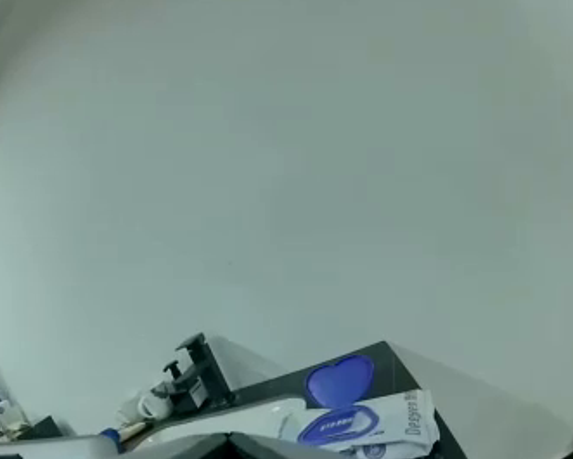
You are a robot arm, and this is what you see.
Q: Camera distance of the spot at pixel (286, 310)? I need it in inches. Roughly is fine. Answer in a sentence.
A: From the lens, the spot at pixel (286, 310) is about 22 inches away.
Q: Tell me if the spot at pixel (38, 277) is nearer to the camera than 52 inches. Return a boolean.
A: true
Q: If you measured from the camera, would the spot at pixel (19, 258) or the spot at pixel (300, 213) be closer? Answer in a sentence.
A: Between the spot at pixel (19, 258) and the spot at pixel (300, 213), the lens is nearest to the spot at pixel (300, 213).
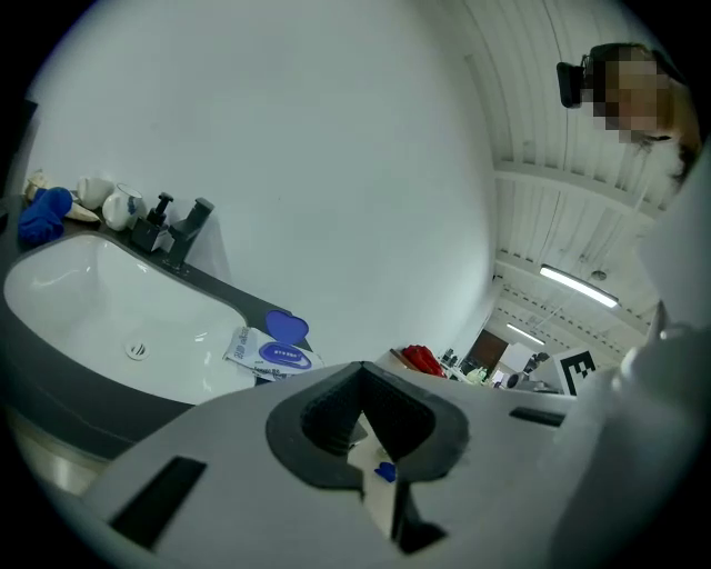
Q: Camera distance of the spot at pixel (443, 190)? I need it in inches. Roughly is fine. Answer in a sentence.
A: From the lens, the spot at pixel (443, 190) is about 34 inches away.
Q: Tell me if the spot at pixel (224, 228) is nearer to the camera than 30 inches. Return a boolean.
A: true
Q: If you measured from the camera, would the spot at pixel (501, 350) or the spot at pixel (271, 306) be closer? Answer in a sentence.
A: Between the spot at pixel (501, 350) and the spot at pixel (271, 306), the lens is nearest to the spot at pixel (271, 306).
